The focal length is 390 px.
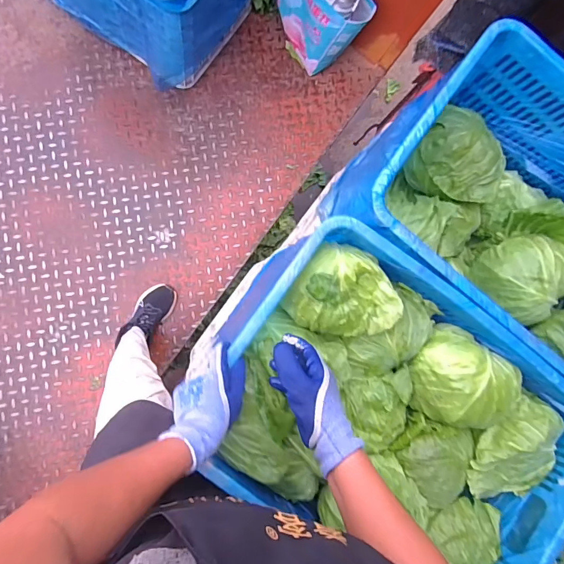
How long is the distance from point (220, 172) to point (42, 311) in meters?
0.70

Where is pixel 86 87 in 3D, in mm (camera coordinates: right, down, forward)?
(-610, -603, 1155)

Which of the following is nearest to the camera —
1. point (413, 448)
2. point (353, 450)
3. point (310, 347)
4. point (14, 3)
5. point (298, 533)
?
point (298, 533)

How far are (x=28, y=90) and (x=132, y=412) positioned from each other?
1040mm

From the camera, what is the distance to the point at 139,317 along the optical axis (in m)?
1.09

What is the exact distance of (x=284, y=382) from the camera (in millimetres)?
469

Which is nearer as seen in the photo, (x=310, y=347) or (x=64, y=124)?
(x=310, y=347)

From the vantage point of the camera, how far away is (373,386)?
0.66 meters

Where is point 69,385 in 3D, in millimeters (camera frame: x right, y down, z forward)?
(-646, 314, 1115)

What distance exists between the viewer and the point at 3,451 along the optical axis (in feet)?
3.52

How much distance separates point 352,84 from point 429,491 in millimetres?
1205

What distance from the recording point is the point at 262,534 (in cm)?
28.8

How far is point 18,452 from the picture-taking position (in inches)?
42.69

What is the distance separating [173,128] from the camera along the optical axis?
121.0cm

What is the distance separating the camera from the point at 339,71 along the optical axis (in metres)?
1.31

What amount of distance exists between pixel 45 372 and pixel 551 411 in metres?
1.23

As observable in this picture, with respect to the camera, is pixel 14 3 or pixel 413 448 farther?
pixel 14 3

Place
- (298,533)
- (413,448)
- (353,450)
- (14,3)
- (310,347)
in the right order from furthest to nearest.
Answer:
(14,3) > (413,448) > (310,347) > (353,450) > (298,533)

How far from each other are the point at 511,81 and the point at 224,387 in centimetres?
72.9

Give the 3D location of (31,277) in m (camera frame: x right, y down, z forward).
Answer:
(-0.759, -0.013, 1.108)

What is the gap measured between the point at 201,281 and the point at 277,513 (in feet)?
3.10

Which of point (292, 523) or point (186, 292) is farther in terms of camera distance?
point (186, 292)

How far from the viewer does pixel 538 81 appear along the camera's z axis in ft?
2.32
